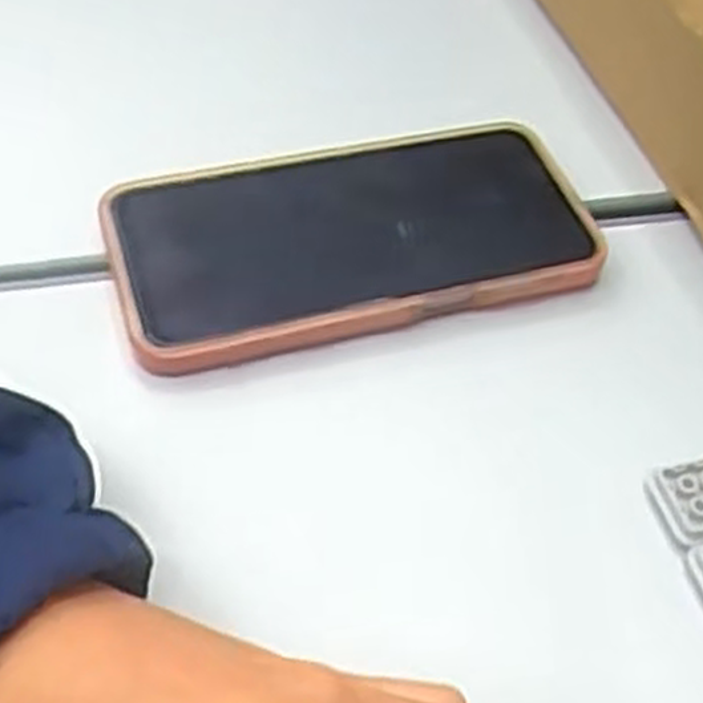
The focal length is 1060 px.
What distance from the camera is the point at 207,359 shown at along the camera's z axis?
343mm

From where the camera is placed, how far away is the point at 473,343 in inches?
14.23

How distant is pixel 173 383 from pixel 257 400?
0.089 feet

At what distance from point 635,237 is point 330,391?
5.52 inches

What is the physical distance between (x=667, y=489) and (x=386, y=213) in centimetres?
14.1

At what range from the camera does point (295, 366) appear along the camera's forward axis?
351 mm

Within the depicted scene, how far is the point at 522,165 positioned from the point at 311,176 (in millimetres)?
81

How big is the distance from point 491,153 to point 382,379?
114 mm

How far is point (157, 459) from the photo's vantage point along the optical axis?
0.34m

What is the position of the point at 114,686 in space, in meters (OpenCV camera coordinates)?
(-0.044, 0.063, 0.210)

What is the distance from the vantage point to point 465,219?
1.258 feet

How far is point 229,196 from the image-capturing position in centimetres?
38.3

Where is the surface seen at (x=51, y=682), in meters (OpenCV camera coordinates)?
(-0.057, 0.063, 0.214)

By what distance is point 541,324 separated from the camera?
0.37 metres

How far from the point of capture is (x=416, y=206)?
1.275 ft

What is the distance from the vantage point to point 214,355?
343 millimetres

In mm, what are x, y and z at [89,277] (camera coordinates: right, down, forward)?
(-89, -26, 371)
